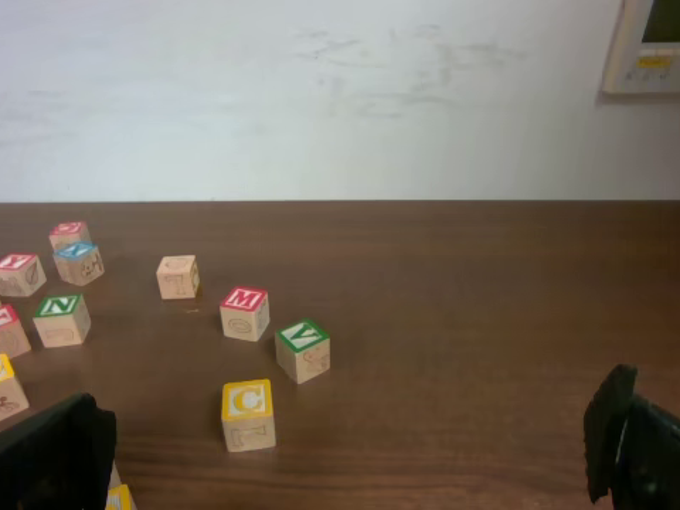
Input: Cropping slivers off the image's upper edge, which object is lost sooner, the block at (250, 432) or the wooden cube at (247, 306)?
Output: The wooden cube.
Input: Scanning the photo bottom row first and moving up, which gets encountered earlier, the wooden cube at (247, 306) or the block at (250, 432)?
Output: The block.
